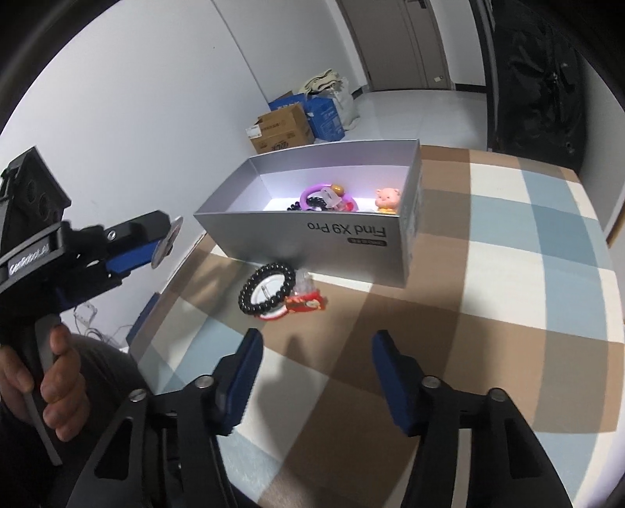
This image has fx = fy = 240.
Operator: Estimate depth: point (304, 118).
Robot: 1008 mm.
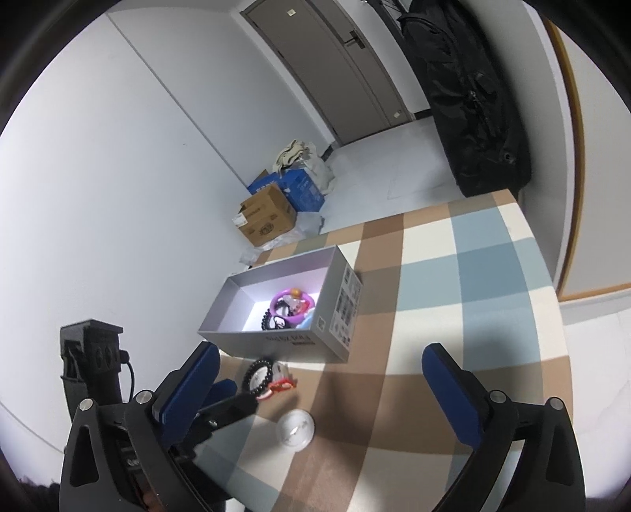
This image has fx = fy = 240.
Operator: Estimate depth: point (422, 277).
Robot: 229 mm.
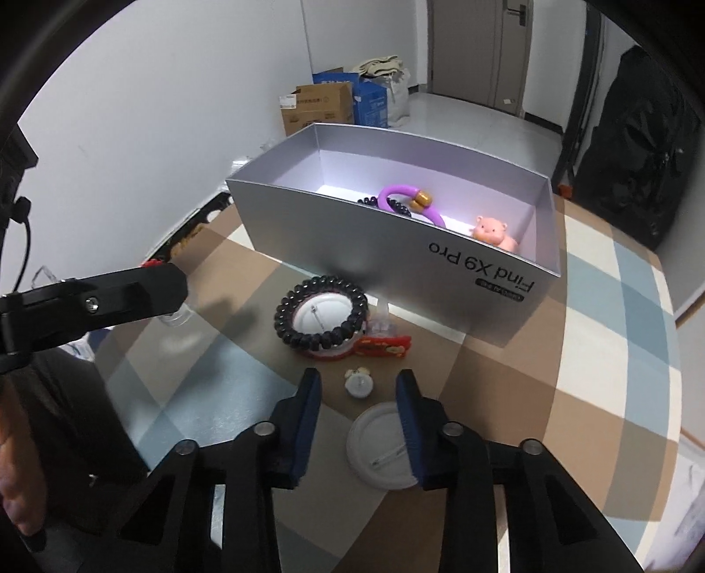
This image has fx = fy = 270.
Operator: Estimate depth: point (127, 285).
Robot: 65 mm.
